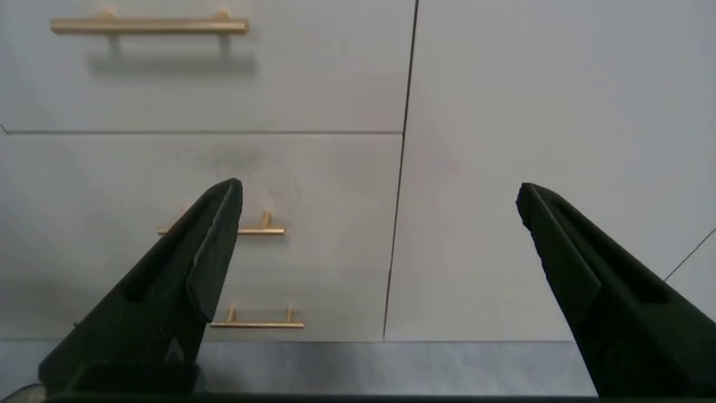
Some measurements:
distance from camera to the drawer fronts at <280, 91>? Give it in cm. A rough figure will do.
~32 centimetres
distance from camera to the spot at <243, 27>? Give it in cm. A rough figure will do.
~26 centimetres
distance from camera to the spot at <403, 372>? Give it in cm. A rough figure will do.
~71 centimetres
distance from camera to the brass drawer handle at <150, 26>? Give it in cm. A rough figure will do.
~26 centimetres
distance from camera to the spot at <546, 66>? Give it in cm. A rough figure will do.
~30 centimetres
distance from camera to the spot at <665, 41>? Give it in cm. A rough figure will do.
~29 centimetres
